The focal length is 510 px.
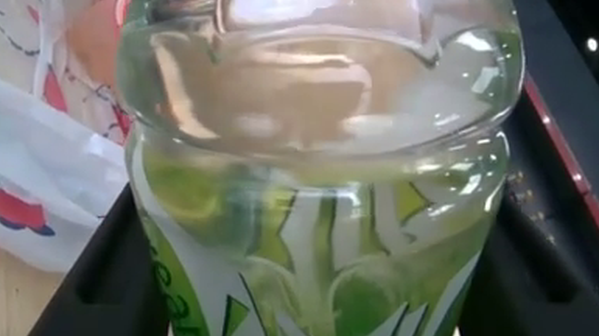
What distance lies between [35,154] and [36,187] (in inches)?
0.56

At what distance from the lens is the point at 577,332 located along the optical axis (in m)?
0.074

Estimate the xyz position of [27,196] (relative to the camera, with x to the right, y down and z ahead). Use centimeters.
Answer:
(-11.2, 1.2, 20.2)

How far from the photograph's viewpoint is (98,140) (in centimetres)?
23.6

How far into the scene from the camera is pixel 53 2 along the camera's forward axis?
1.076ft

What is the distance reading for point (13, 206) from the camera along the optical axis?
20.2 cm

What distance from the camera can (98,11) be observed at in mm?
327

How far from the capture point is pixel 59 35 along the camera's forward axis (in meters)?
0.320

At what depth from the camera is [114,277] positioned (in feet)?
0.281

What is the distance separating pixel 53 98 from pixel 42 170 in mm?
95

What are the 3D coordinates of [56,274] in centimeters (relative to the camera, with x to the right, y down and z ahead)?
(-11.7, 5.2, 23.8)

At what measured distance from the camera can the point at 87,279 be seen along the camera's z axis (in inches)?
3.27

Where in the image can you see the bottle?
(318, 171)
